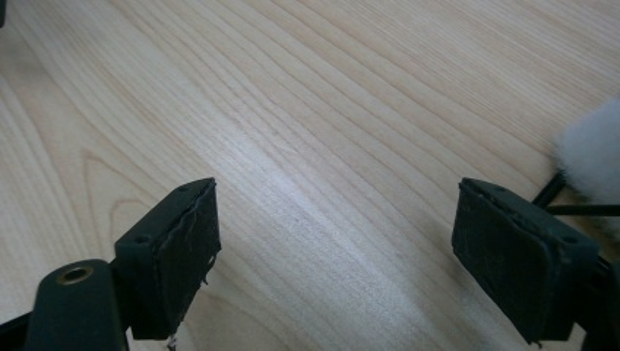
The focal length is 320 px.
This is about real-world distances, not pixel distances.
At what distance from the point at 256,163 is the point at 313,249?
43 mm

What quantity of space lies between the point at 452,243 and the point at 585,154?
5.9cm

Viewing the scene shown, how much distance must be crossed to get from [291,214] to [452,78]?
9.8 centimetres

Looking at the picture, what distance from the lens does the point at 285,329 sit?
102 mm

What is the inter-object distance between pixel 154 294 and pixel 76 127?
120 mm

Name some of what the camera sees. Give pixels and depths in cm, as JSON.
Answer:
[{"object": "stand", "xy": [578, 209], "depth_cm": 10.2}, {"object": "helmet", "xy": [595, 151], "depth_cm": 11.1}]

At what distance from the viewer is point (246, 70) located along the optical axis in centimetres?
15.5

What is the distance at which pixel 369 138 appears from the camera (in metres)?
0.13

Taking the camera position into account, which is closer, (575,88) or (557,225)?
(557,225)

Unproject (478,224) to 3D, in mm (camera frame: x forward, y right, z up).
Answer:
(80, 43, -12)

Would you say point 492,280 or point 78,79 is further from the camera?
point 78,79

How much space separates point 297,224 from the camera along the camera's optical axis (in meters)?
0.12

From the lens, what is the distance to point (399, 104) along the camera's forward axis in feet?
0.47

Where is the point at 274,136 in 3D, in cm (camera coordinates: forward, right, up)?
(13.7, -1.5, 1.6)

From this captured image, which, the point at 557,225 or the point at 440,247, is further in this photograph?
the point at 440,247

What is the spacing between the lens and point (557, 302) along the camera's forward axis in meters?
0.06

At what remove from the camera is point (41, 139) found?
14.2cm

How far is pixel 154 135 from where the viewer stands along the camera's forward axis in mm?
140
